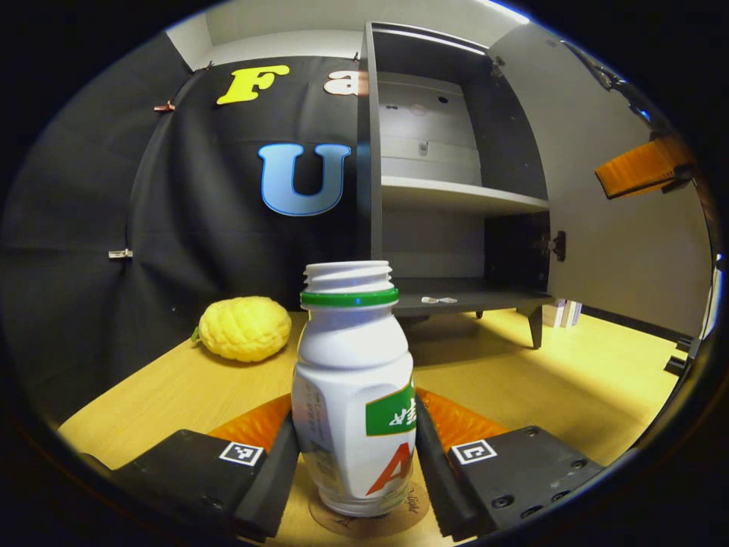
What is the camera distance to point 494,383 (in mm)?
337

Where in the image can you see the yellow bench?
(554, 372)

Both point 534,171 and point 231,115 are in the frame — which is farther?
point 231,115

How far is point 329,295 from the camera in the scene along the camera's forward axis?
85 millimetres

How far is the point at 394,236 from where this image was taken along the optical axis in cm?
62.3

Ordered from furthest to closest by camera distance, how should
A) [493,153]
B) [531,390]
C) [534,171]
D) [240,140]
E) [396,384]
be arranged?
[240,140], [493,153], [534,171], [531,390], [396,384]

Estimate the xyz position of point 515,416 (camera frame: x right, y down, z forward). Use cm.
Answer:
(22.0, 22.9, 23.9)

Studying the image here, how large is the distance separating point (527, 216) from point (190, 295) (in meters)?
1.038

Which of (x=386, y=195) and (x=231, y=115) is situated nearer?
(x=386, y=195)

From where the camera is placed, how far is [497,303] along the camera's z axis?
0.378 m

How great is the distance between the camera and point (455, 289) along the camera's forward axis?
48.9cm

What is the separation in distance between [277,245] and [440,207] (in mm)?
516

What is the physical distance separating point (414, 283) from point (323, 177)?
0.506m

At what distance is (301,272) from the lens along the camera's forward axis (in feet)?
2.548

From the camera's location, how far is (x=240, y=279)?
740 millimetres

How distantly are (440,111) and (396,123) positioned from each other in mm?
178

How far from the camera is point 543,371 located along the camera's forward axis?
338mm

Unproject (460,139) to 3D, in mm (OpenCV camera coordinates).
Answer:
(303, -472, 606)
